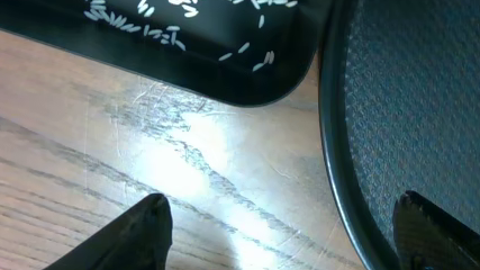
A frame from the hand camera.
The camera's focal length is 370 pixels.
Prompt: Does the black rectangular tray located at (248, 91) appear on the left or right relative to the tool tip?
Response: left

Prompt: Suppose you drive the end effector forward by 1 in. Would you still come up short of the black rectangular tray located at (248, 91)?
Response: yep

